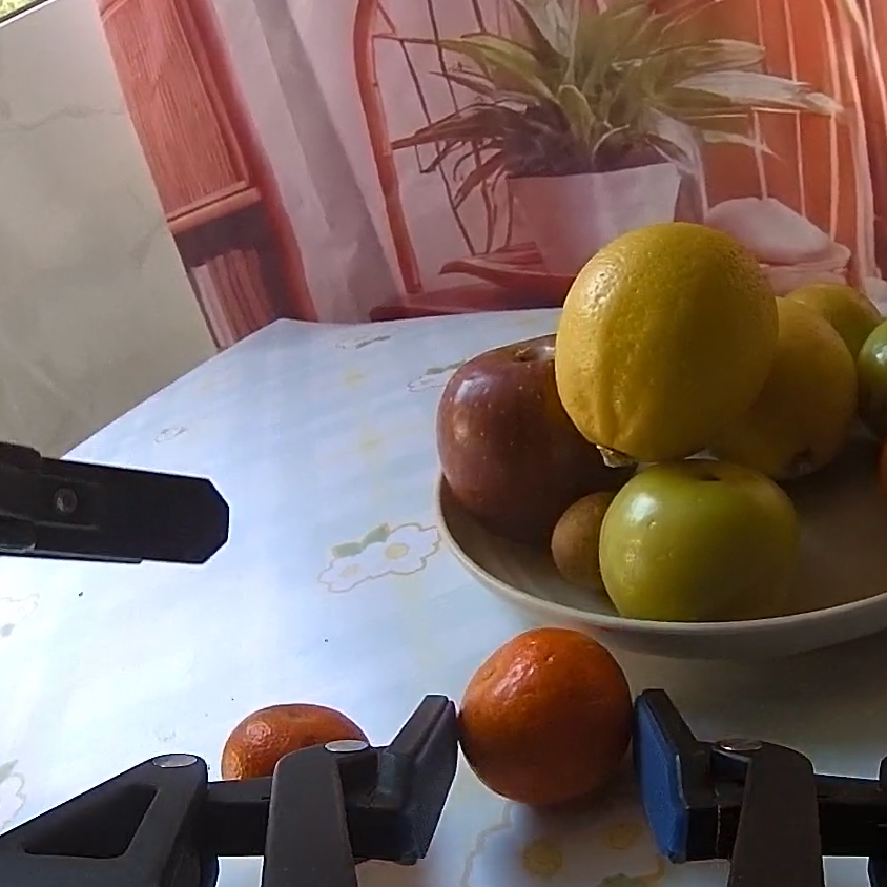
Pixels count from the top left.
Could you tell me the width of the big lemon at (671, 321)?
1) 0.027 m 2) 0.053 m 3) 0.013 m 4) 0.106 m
2
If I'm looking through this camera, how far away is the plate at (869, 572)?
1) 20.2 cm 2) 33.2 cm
1
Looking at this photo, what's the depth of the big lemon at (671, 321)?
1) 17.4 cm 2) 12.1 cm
1
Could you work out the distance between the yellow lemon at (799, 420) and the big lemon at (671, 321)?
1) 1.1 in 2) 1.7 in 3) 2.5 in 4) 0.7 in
3
